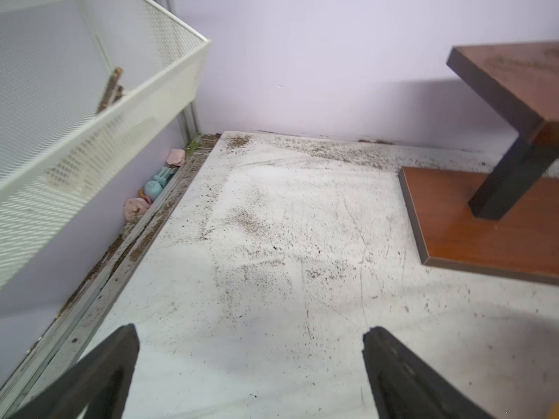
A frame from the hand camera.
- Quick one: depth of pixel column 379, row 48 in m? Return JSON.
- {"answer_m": 0.349}
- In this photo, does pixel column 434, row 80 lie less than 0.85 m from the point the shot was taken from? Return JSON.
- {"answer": true}
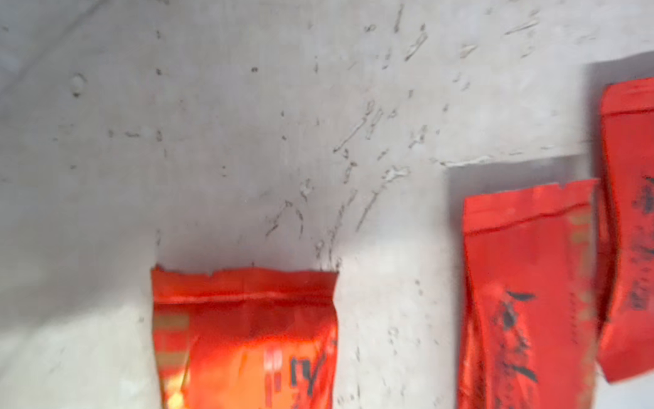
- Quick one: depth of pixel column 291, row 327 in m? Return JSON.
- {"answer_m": 0.124}
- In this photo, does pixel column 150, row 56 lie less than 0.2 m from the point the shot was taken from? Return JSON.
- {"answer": true}
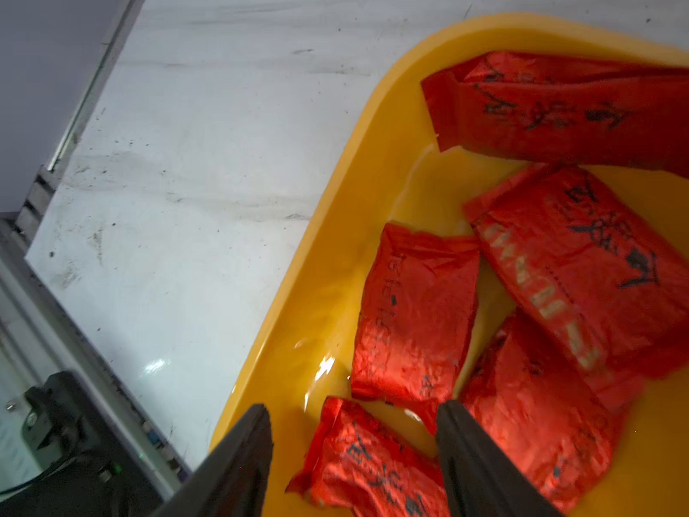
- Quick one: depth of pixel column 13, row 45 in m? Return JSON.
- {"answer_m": 0.265}
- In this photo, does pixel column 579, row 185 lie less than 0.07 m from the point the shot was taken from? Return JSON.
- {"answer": false}
